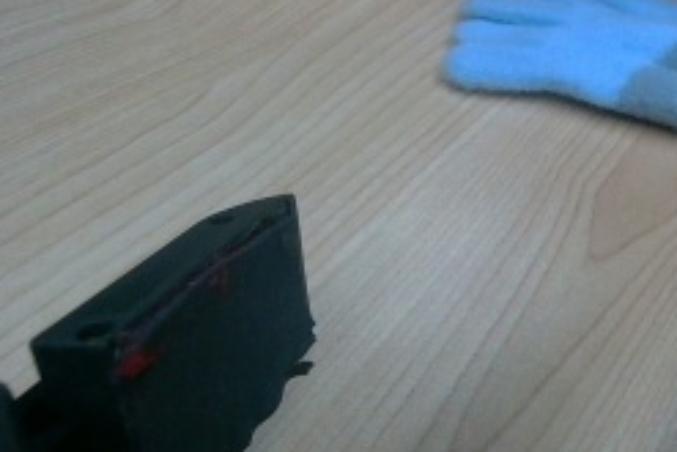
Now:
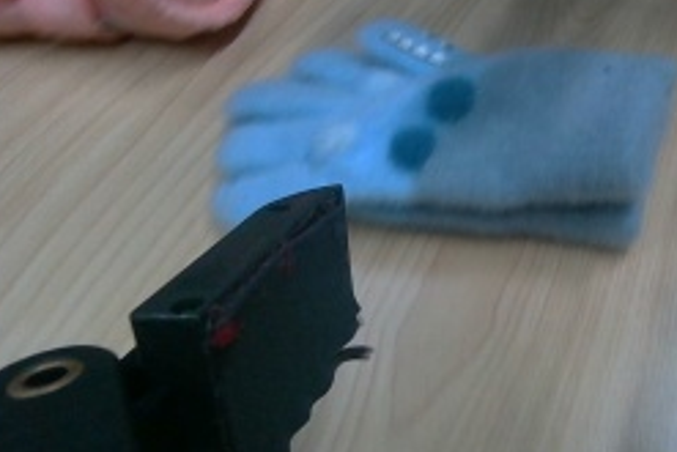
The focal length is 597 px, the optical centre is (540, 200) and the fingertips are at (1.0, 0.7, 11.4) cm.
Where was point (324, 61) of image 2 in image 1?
out of view
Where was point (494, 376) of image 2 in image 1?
out of view
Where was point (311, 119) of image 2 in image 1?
[533, 20]
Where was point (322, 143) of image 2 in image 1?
[541, 44]
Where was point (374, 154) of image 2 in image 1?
[585, 60]
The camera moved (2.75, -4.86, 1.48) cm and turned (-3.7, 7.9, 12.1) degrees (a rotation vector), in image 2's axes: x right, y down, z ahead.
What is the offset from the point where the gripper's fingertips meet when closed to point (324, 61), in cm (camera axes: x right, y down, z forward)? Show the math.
Same point in image 1: out of view, so can't triangulate
Depth ≈ 20.8 cm
Right of the camera = (x − centre x) × depth ÷ focal length = (324 − 540) × 20.8 ÷ 597 = -7.5 cm
Down from the camera = (y − centre y) × depth ÷ focal length = (61 − 200) × 20.8 ÷ 597 = -4.8 cm
Offset = (right, down, depth) − fingertips = (-7.5, -4.8, 20.8) − (1.0, 0.7, 11.4) = (-8.5, -5.5, 9.4) cm
Would closing now pinch that exact spot? no
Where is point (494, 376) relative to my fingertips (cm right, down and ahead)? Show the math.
Same point in image 1: out of view, so can't triangulate
Depth ≈ 14.7 cm
Right of the camera = (x − centre x) × depth ÷ focal length = (494 − 540) × 14.7 ÷ 597 = -1.1 cm
Down from the camera = (y − centre y) × depth ÷ focal length = (376 − 200) × 14.7 ÷ 597 = 4.3 cm
Offset = (right, down, depth) − fingertips = (-1.1, 4.3, 14.7) − (1.0, 0.7, 11.4) = (-2.1, 3.6, 3.3) cm
Would closing now pinch that exact spot? no
